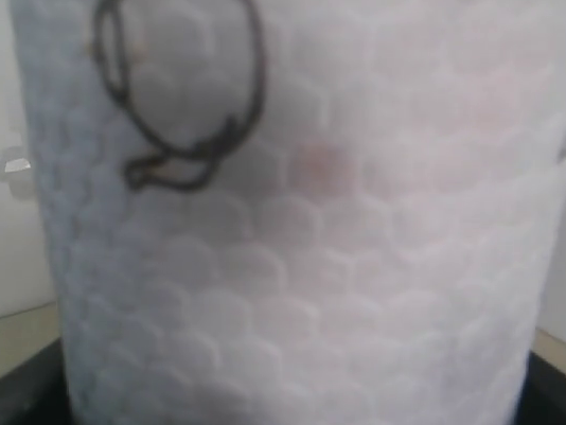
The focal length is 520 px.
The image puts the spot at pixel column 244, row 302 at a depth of 0.06 m.
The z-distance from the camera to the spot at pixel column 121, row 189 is 0.06 m.
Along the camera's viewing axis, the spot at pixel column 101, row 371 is 0.07 m out.
